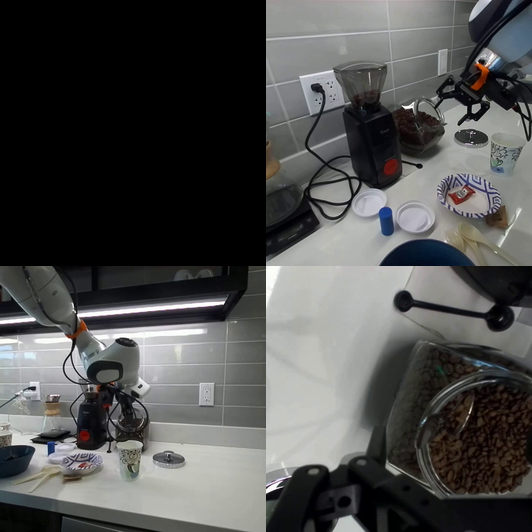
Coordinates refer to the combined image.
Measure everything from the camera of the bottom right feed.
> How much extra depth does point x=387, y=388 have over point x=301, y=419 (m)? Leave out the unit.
0.048
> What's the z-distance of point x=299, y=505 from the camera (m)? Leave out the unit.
0.090
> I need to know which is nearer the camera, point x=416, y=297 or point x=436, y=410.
point x=436, y=410
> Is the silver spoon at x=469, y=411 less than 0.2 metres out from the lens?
nope
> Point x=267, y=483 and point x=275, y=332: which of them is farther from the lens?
point x=267, y=483
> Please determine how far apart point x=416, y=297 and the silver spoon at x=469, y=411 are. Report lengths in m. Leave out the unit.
0.140
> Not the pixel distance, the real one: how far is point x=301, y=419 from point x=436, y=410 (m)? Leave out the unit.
0.144
